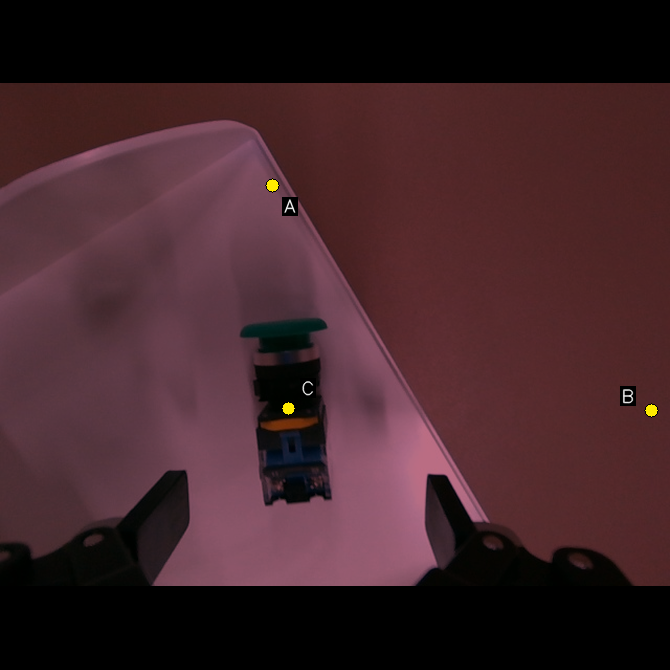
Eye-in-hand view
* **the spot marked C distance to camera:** 176 millimeters.
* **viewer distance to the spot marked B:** 278 millimeters.
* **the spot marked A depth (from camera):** 193 millimeters.
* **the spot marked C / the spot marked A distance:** 105 millimeters.
